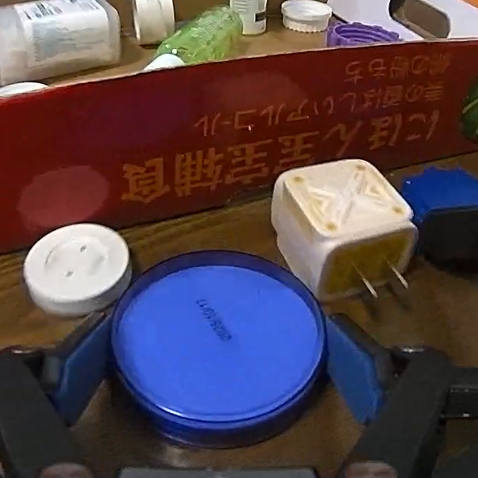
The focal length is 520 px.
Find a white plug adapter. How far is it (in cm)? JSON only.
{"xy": [339, 230], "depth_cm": 16.7}
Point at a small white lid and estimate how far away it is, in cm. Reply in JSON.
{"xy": [77, 268], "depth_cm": 18.3}
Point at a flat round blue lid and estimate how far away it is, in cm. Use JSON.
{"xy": [216, 345], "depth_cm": 14.3}
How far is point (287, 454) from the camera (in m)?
0.133
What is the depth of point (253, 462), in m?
0.131
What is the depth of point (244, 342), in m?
0.144
